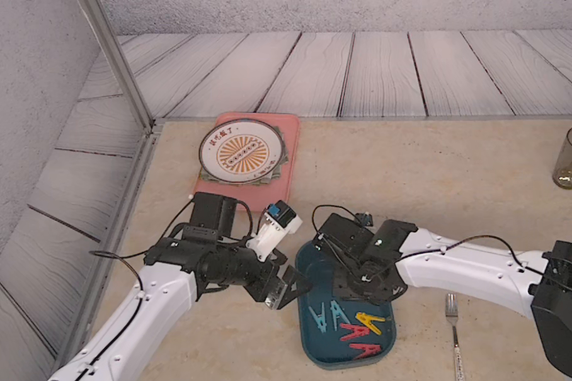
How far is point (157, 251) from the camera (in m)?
0.60
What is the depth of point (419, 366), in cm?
84.4
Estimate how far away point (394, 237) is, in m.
0.64
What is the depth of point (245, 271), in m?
0.71
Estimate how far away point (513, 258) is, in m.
0.53
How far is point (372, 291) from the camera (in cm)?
73.6
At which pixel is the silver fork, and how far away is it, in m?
(452, 313), 0.905 m
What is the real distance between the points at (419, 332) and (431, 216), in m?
0.26
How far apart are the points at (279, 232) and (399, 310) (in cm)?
32.1
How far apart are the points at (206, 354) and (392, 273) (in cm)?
45.2
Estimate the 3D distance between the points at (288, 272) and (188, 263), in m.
0.18
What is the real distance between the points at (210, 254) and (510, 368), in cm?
57.4
